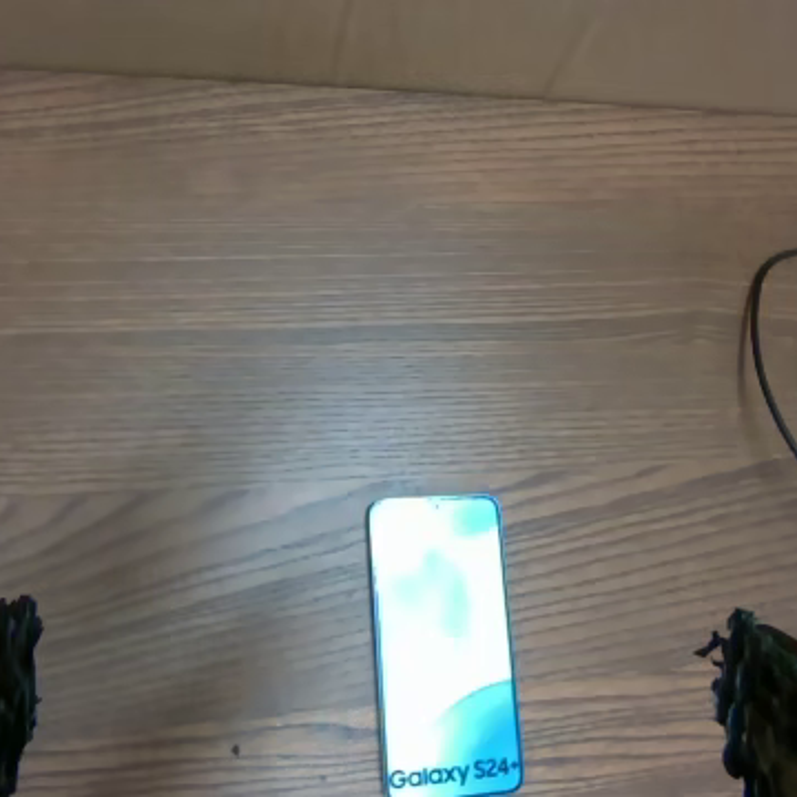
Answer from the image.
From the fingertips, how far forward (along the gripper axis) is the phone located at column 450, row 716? 0.196 meters
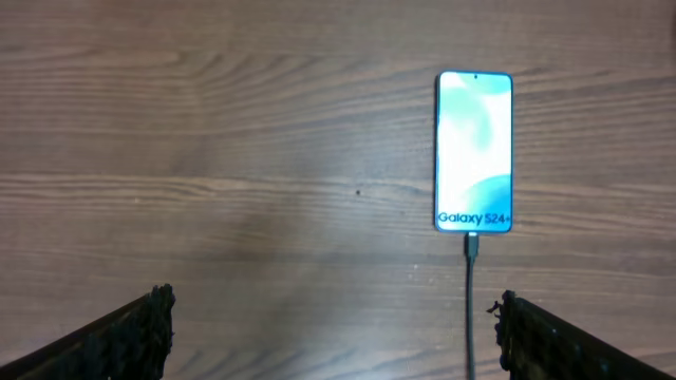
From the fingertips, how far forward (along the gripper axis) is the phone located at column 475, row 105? 0.264 meters
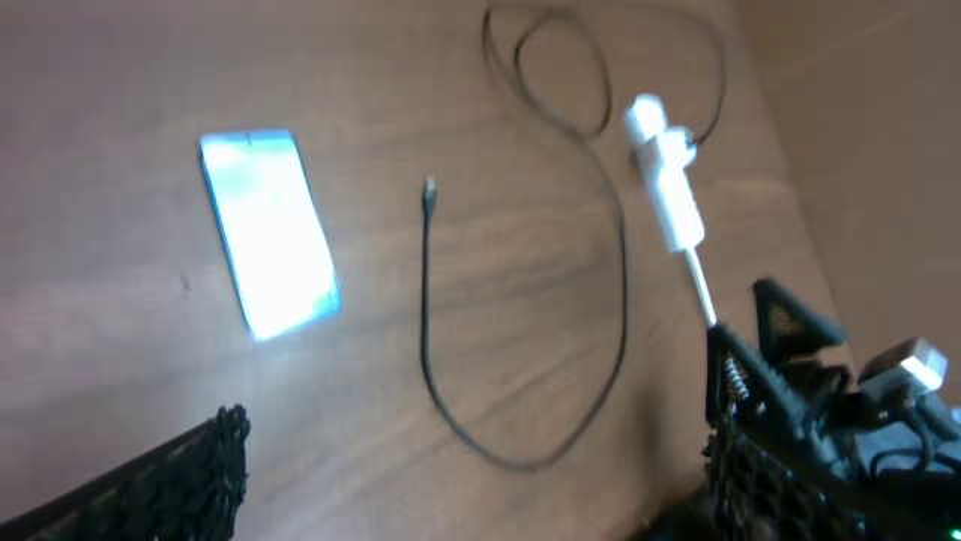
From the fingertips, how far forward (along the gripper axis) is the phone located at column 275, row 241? 0.299 meters
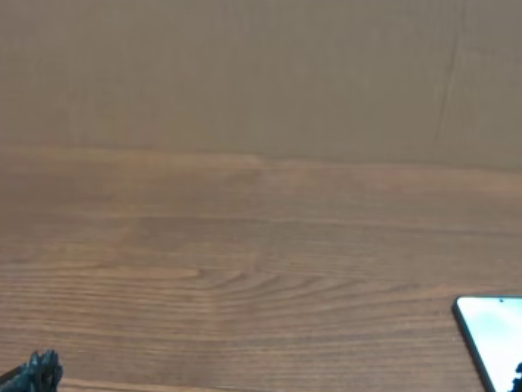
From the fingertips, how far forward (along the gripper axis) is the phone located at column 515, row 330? 0.204 meters
